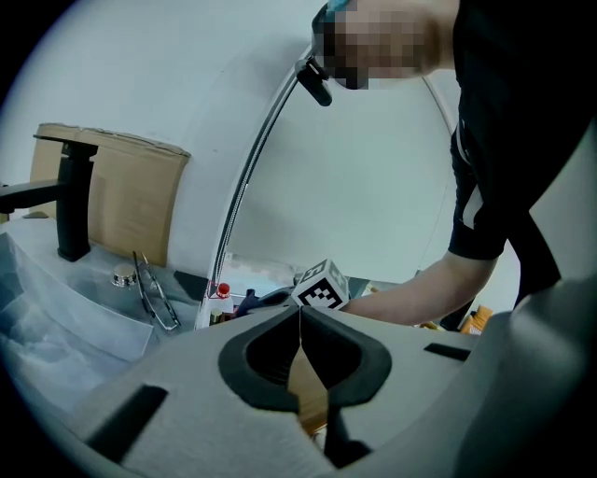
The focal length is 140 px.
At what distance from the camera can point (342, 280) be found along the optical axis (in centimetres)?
23.9

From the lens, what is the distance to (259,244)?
505 millimetres

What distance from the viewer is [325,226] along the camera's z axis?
1.941 feet

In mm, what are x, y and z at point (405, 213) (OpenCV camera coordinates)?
(719, -173, 822)

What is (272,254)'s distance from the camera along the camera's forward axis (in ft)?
1.759

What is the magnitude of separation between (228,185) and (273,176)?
0.841ft

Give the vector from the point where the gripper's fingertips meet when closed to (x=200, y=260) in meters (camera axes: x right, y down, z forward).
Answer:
(-0.206, -0.009, 0.135)

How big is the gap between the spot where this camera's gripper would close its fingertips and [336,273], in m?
0.137

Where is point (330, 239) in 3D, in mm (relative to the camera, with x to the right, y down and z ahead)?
(139, 4, 623)

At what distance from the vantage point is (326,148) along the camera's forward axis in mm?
488

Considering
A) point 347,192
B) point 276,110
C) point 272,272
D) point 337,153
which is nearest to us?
point 276,110

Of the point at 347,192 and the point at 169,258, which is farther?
the point at 347,192

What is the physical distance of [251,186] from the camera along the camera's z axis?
433 mm

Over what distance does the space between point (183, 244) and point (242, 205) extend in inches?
9.93

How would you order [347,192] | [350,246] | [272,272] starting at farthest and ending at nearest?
1. [272,272]
2. [350,246]
3. [347,192]

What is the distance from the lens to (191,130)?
0.546ft

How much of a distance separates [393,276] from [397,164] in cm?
82.6

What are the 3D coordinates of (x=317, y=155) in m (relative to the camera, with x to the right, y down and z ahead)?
(0.068, -0.313, 0.484)

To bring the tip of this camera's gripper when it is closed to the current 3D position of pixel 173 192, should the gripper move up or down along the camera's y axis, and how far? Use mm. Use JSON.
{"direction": "up", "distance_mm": 131}

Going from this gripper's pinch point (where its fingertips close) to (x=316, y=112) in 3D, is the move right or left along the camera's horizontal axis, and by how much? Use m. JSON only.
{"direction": "right", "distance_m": 0.057}

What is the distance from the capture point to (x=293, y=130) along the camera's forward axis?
42.1 cm

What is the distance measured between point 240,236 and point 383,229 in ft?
2.507

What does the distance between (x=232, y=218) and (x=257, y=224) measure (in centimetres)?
8.8

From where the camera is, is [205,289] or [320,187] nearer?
[205,289]

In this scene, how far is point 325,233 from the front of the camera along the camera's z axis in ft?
1.972

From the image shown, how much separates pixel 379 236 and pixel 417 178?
1.845 ft
